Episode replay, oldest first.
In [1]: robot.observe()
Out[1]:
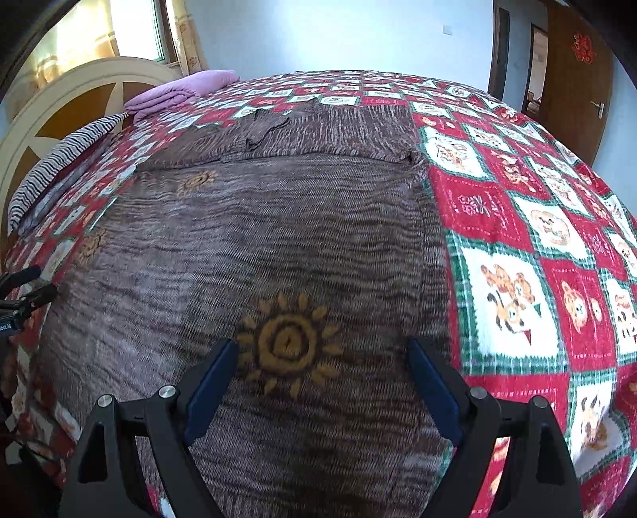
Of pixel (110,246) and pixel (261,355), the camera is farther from pixel (110,246).
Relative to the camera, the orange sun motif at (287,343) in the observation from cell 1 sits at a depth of 4.6 in.
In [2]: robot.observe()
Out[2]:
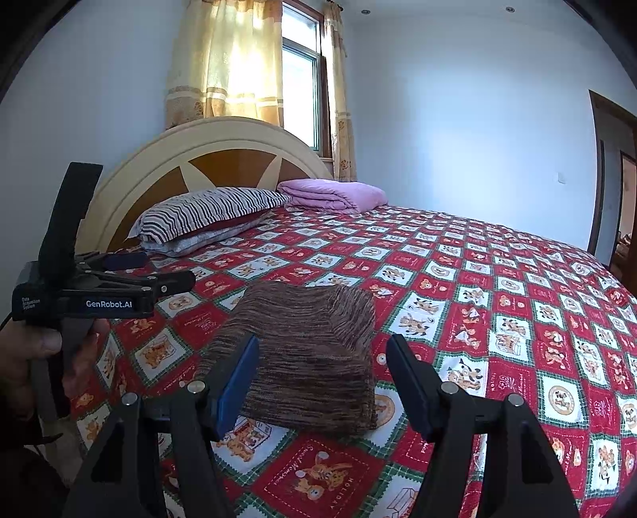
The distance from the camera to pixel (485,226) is 41.7 in.
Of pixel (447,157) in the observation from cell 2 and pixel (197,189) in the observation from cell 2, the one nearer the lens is pixel (197,189) in the observation from cell 2.
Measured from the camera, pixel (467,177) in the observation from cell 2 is 66.6 in away.
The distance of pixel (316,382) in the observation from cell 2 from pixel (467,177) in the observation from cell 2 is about 84.0 in.
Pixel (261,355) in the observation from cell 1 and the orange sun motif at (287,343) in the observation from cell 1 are 0.6 in apart.
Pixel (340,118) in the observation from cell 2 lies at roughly 64.4 in from the camera.
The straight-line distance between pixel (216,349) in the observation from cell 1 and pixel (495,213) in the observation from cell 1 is 8.8 in.
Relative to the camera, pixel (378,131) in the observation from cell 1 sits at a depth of 10.1 in.
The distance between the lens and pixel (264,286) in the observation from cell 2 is 15.8 in.
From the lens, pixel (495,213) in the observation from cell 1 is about 6.6 in away.
